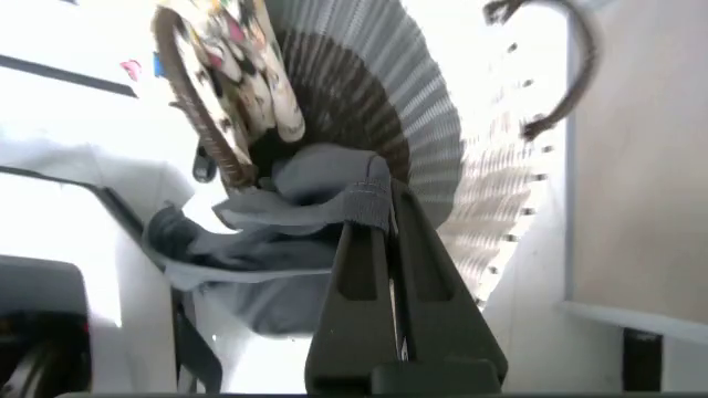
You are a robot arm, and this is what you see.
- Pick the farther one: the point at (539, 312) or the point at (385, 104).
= point at (539, 312)
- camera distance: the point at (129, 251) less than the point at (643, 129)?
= yes
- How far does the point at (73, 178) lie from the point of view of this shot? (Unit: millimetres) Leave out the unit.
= 626
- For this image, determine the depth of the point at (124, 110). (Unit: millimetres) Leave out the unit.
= 655
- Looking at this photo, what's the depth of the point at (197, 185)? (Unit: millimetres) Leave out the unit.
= 684
